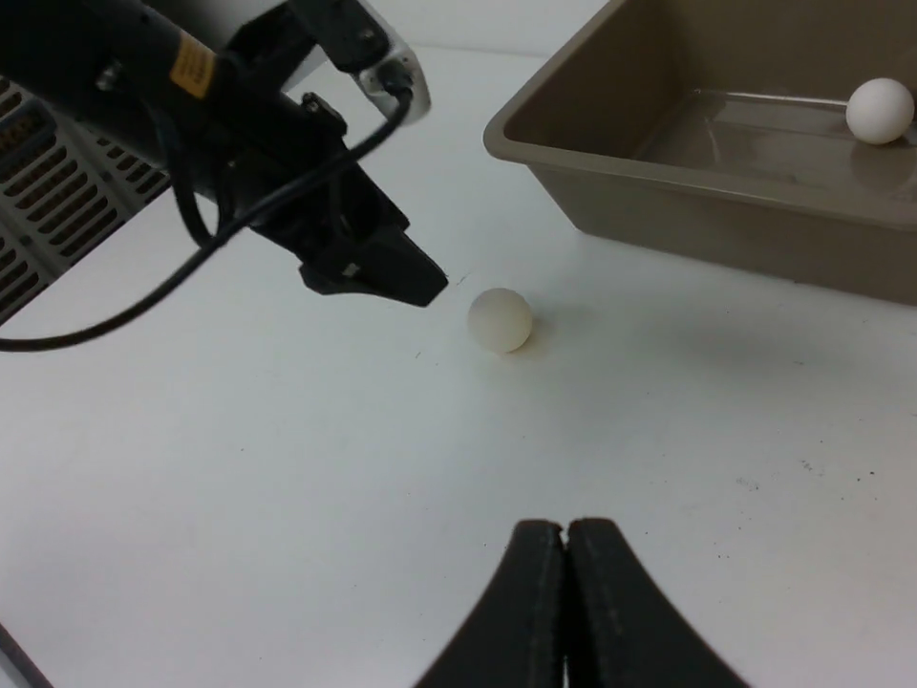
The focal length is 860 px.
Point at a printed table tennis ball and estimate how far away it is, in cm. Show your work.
Position in the image: (881, 108)
Opposite edges: (846, 111), (914, 111)
Span in the image = 914 − 846 = 68 px
Physical span ≈ 4.0 cm
Distance = focal length × physical span ÷ span in the image = 860 × 4.0 ÷ 68 = 50.6 cm
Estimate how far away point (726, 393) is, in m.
0.464
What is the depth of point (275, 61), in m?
0.395
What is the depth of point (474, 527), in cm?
45.7
